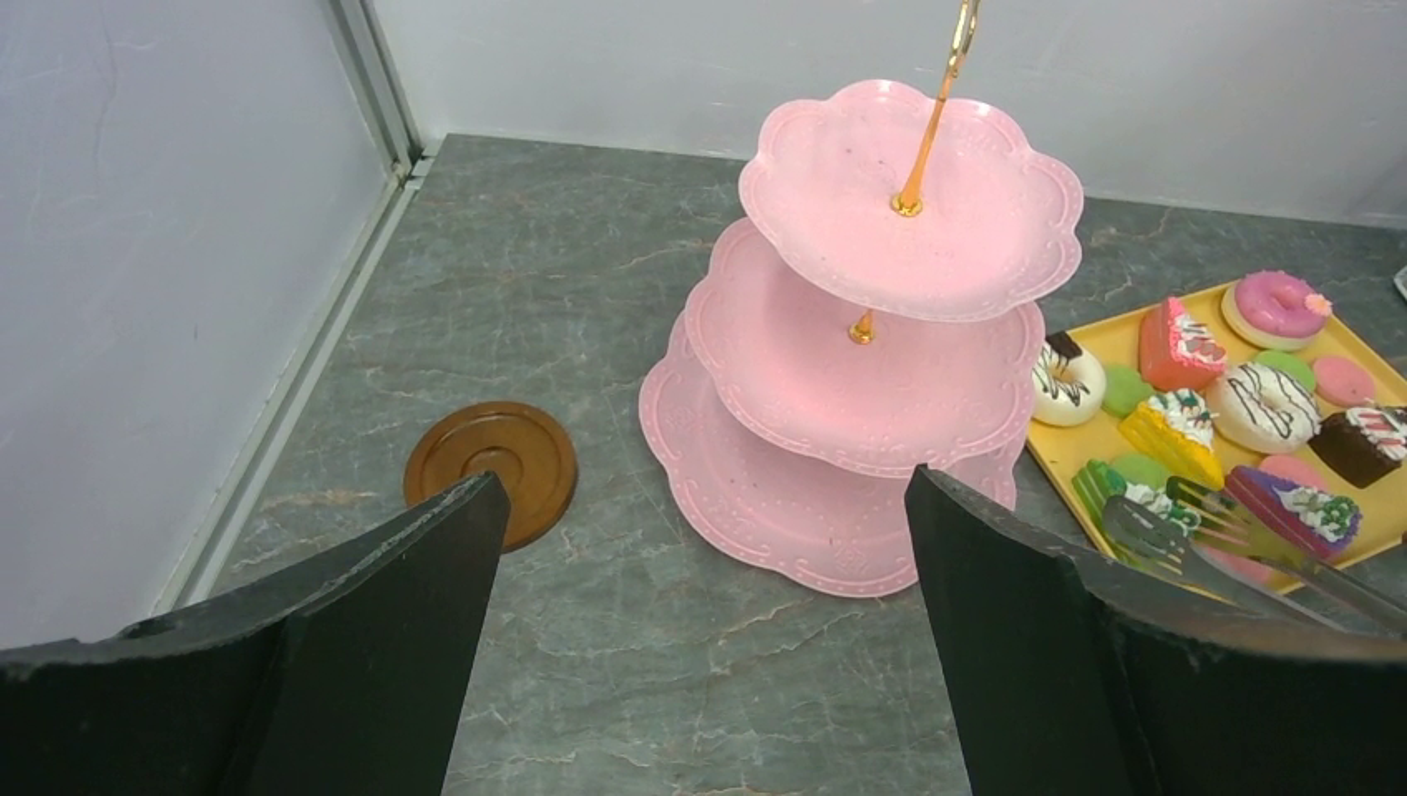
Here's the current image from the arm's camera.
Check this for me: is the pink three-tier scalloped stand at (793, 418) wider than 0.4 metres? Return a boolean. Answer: False
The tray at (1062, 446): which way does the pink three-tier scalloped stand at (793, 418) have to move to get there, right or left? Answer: Right
